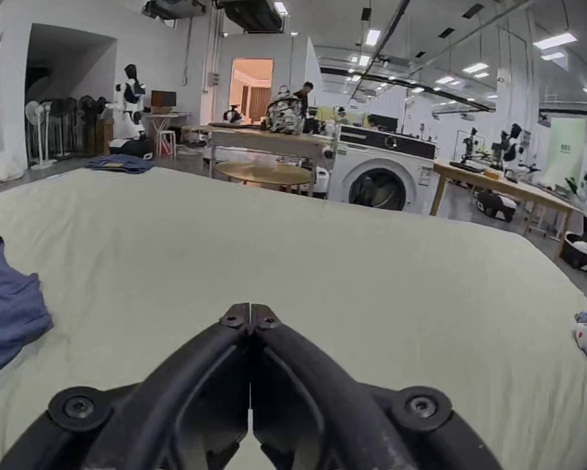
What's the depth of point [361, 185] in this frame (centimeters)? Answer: 144.1 cm
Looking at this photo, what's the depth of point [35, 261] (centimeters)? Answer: 27.9 cm
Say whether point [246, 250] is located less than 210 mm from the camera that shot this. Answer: no
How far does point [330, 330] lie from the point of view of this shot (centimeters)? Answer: 35.3 cm
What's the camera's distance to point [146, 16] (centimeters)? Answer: 318.5 cm
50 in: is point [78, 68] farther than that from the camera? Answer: yes
